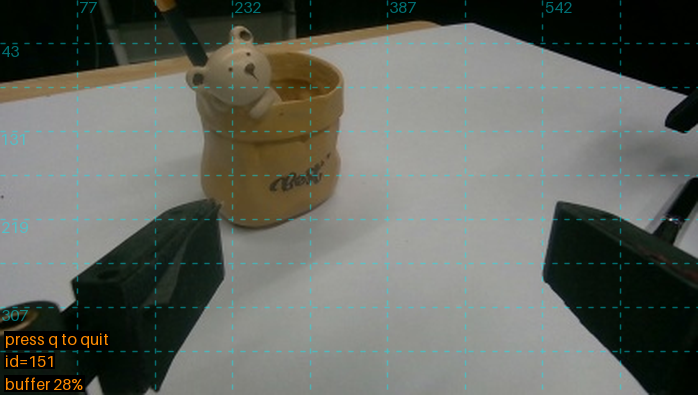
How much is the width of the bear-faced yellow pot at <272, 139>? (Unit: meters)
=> Something like 0.071 metres.
